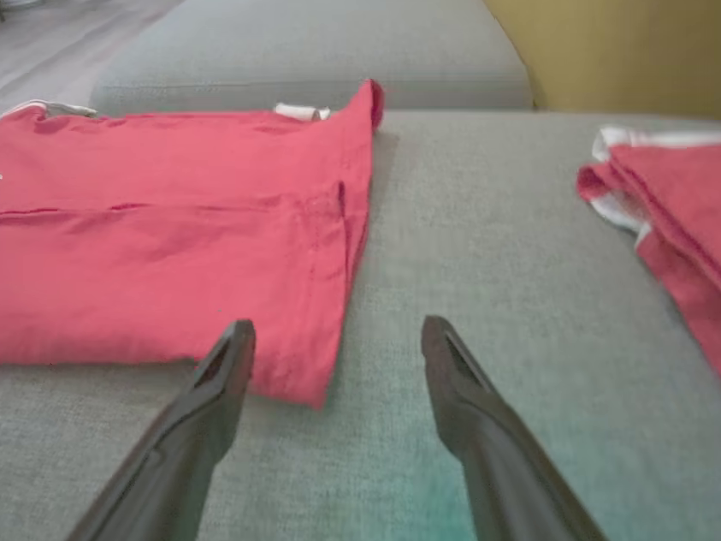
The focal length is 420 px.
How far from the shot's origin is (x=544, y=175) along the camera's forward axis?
0.236 meters

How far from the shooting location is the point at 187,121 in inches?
11.24

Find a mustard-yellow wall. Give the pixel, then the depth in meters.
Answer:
(681, 32), 0.388 meters

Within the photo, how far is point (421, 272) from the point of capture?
0.573 ft

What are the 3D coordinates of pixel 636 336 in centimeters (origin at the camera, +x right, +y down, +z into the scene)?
(9.9, 2.4, 15.4)

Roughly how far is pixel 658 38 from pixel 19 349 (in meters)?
0.524

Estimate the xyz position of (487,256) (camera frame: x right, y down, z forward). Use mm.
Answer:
(53, -6, 183)

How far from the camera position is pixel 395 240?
0.189 m

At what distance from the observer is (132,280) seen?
0.162 metres

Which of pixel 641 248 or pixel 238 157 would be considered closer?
pixel 641 248

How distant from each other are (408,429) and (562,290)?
8.7 centimetres

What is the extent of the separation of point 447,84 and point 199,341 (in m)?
0.441

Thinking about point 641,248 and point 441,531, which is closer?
point 441,531

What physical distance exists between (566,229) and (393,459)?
0.446ft

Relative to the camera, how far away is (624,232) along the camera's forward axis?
19.9 centimetres

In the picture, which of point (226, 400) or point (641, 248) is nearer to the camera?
point (226, 400)

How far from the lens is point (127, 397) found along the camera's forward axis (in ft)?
0.427

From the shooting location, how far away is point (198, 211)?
0.191 metres
